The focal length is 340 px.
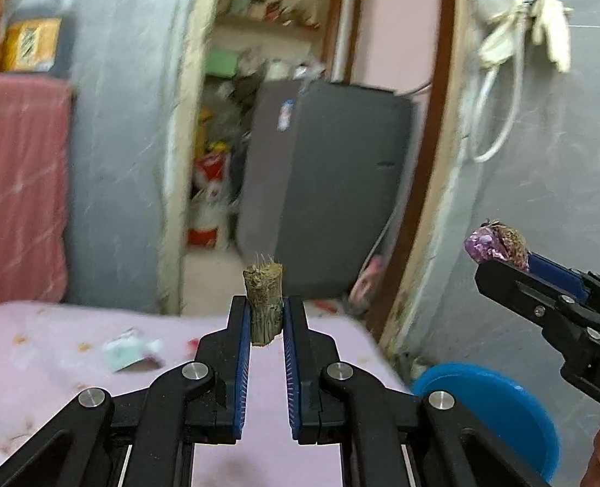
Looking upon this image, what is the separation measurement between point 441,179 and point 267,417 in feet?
2.78

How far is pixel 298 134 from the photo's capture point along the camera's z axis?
1053 mm

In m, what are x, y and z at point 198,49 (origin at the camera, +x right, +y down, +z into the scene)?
(-0.193, -0.383, 0.559)

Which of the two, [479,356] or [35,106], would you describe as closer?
[35,106]

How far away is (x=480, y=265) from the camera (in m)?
0.14

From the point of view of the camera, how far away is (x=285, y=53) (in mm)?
1794

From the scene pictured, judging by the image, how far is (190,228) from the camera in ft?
5.22

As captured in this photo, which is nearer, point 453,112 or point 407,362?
point 453,112

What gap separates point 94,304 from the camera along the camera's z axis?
0.68 meters

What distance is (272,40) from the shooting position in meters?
1.73

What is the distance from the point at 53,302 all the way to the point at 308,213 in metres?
0.88

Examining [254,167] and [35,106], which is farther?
[254,167]

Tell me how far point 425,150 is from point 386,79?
0.68m

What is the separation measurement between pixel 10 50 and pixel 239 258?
1341 mm

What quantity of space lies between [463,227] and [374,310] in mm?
427

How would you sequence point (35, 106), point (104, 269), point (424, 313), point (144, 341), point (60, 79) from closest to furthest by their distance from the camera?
point (144, 341), point (35, 106), point (60, 79), point (104, 269), point (424, 313)

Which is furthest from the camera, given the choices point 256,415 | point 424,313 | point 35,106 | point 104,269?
point 424,313

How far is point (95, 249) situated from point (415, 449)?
739 mm

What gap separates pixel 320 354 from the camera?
0.299 ft

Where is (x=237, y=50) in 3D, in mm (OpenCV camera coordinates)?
(-338, -1114, 1680)

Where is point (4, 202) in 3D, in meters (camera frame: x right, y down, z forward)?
(-0.361, -0.044, 0.291)

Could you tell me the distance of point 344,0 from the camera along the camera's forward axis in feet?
5.30

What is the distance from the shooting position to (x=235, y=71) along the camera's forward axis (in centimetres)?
156.2
